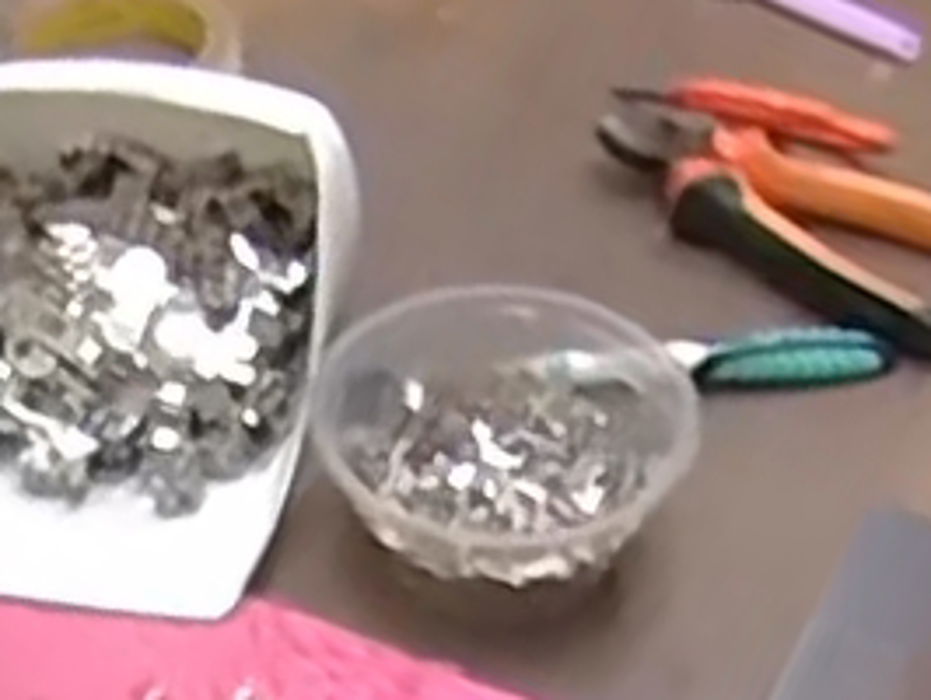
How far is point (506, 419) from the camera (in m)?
0.565
